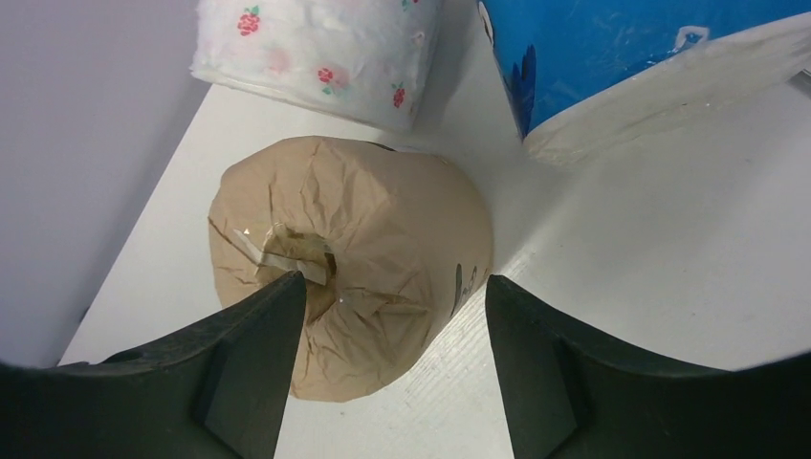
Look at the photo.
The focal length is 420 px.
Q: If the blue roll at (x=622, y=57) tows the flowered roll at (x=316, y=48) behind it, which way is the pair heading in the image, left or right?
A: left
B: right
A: B
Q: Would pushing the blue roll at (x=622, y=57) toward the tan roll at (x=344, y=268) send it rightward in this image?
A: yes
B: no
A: B
